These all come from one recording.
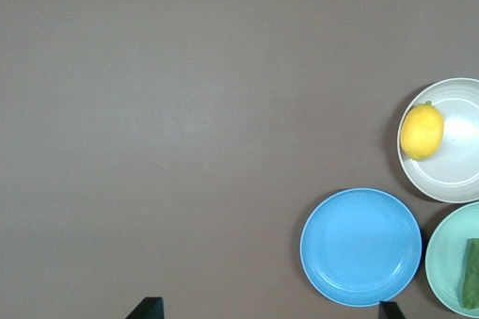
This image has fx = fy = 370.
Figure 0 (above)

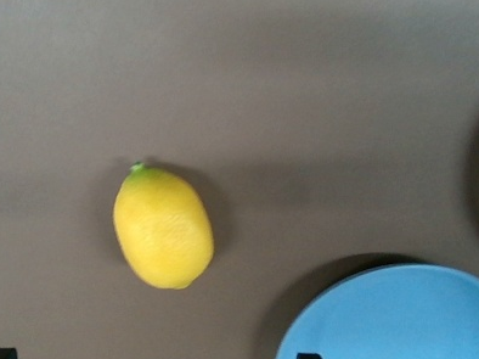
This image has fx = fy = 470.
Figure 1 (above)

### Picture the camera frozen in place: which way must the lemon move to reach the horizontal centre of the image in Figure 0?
Left

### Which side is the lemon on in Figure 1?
Left

